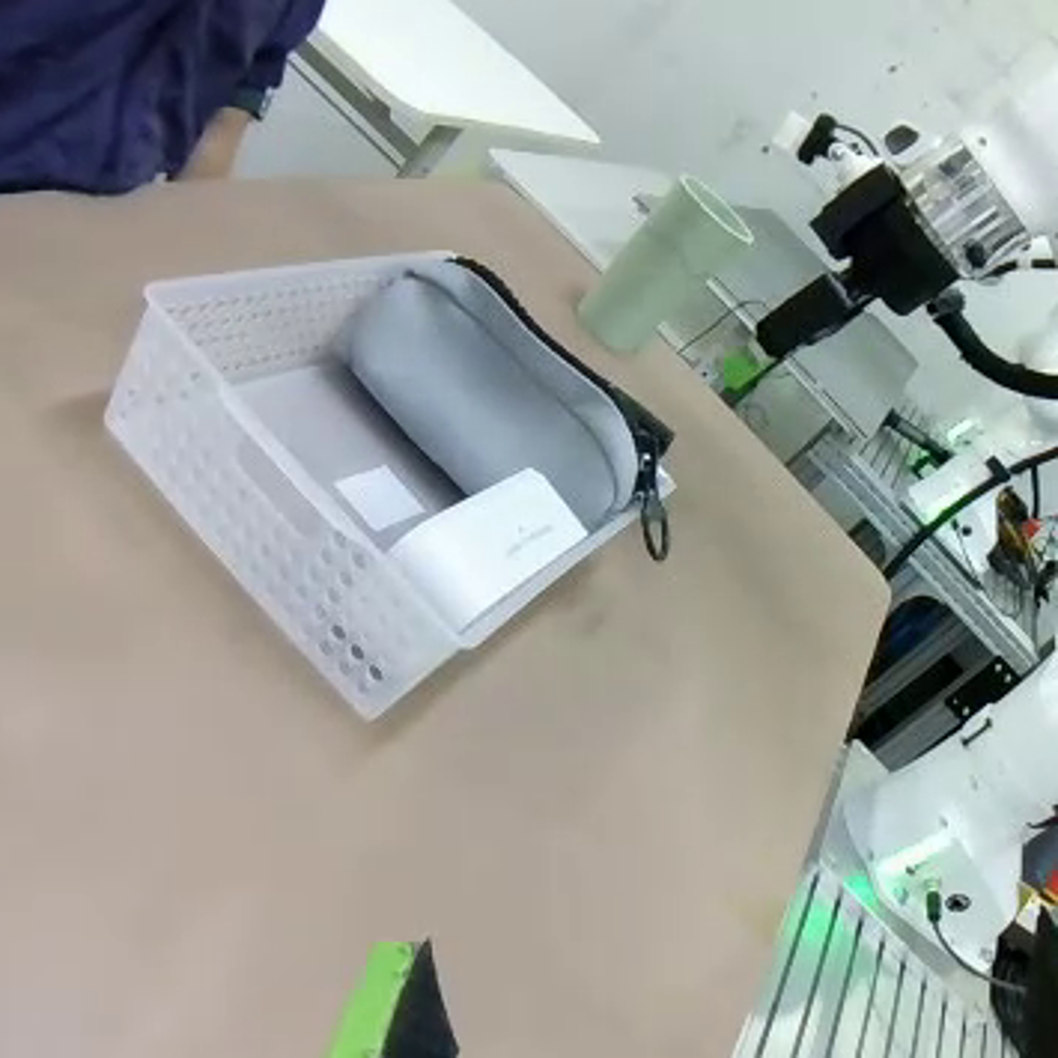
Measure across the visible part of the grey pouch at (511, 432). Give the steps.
True size ≈ 9.9 cm
Edge pixels: (463, 486), (576, 359)
Apparent size = √((576 - 463)² + (486 - 359)²) = 170 px
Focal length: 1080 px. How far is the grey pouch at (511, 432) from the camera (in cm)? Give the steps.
Distance from the camera = focal length · true size / apparent size = 1080 · 9.9 / 170 = 62.9 cm
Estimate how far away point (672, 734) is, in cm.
63.6
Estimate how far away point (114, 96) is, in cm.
54.1
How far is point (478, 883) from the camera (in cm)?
45.4
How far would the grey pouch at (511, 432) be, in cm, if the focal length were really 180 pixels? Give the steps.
Distance from the camera = focal length · true size / apparent size = 180 · 9.9 / 170 = 10.5 cm
